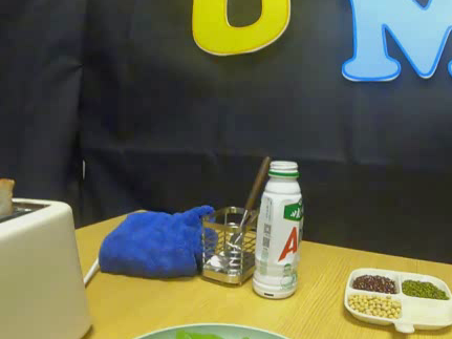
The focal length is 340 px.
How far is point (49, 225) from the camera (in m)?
0.29
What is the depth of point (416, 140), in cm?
51.0
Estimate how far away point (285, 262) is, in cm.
44.3
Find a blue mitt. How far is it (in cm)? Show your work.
Position in the image: (152, 245)
Opposite edges: (100, 249), (200, 240)
Size in pixels = √((200 − 100)² + (249 − 240)²) = 100 px
Real size ≈ 16.2 cm
Distance from the camera = focal length × real size ÷ size in pixels = 340 × 16.2 ÷ 100 = 55.1 cm
